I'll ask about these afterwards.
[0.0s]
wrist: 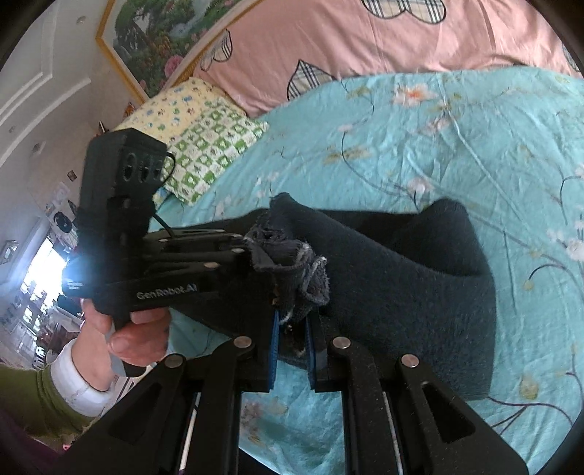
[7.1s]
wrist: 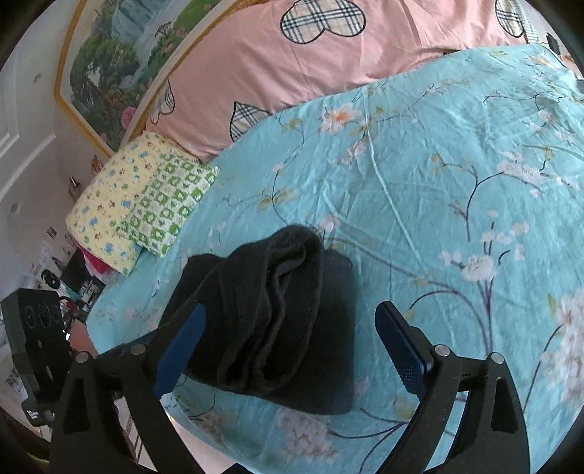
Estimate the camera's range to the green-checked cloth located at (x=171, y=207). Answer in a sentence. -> It's 0.623 m away.
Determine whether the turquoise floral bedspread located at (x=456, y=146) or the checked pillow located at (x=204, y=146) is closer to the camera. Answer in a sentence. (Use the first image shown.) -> The closer one is the turquoise floral bedspread.
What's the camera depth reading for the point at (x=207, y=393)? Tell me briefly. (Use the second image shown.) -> 0.209 m, roughly.
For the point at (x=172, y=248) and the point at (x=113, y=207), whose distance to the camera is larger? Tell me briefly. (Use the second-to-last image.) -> The point at (x=172, y=248), by depth.
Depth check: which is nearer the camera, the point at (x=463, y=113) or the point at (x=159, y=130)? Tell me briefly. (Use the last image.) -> Going with the point at (x=463, y=113).
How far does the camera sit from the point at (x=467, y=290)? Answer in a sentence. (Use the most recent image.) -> I'd estimate 0.111 m.
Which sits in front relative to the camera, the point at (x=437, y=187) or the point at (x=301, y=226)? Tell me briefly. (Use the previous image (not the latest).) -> the point at (x=301, y=226)
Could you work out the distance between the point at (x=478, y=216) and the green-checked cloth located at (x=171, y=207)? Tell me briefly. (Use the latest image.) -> ~0.720 m
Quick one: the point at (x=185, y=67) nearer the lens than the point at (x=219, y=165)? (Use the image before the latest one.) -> Nope
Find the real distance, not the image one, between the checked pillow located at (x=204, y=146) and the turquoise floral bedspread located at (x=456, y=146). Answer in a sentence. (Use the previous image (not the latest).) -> It comes to 0.607 m.
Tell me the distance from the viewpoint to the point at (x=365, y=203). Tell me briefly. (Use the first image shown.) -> 0.237 m, roughly.
